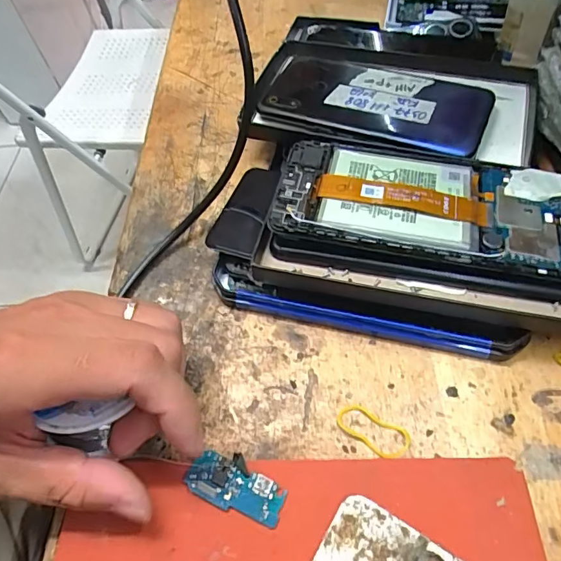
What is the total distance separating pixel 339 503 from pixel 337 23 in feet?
1.18

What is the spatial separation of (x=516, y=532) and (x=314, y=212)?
0.566ft

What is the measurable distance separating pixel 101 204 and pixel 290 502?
4.025 ft

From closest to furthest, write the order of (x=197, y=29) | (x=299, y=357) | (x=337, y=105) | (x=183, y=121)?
(x=299, y=357) < (x=337, y=105) < (x=183, y=121) < (x=197, y=29)

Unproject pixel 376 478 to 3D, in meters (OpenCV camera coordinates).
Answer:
(0.043, 0.088, 0.213)

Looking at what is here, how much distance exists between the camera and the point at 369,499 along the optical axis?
20.7 cm

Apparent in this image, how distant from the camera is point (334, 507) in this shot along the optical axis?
207 mm

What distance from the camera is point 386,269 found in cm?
24.7

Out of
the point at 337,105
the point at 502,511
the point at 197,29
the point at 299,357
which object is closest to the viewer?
the point at 502,511

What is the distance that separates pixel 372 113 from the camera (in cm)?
30.3

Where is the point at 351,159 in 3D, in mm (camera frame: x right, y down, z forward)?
(42, -72, 270)

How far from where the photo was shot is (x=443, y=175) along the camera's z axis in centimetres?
25.6

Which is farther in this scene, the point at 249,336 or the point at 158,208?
the point at 158,208

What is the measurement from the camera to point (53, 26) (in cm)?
124.8

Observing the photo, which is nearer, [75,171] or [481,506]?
[481,506]

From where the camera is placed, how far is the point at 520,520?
201 mm

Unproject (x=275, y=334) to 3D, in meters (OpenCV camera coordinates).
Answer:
(-0.002, 0.029, 0.262)

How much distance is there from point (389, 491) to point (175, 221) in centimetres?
20.6

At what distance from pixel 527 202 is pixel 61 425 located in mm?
250

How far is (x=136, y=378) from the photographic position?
0.18m

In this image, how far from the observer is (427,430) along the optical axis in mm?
227

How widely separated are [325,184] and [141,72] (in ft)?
2.60

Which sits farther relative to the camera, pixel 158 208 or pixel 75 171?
pixel 75 171
